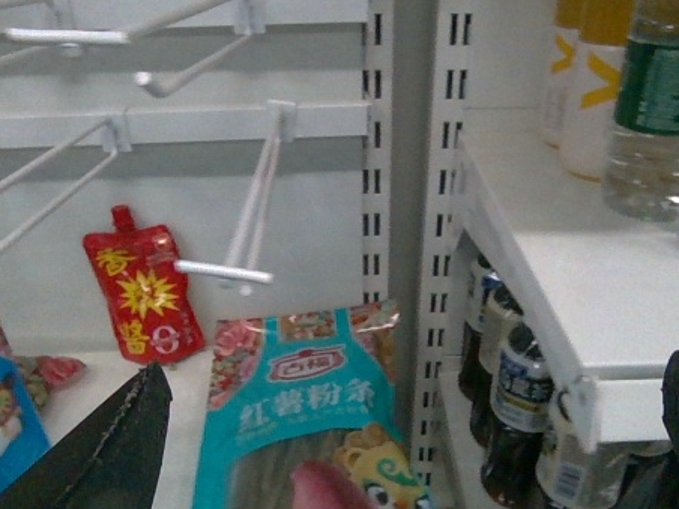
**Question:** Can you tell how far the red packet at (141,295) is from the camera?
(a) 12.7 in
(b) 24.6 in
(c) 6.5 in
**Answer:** b

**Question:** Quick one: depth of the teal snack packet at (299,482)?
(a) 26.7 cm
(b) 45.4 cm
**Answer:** b

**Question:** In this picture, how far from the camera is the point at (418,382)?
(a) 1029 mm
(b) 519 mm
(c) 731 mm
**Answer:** c

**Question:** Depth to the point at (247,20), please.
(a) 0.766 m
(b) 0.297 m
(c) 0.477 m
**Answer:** c

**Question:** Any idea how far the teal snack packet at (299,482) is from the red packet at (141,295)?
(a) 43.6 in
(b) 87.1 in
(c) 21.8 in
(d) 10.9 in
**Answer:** d

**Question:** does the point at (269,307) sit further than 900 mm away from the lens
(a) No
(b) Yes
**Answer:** a

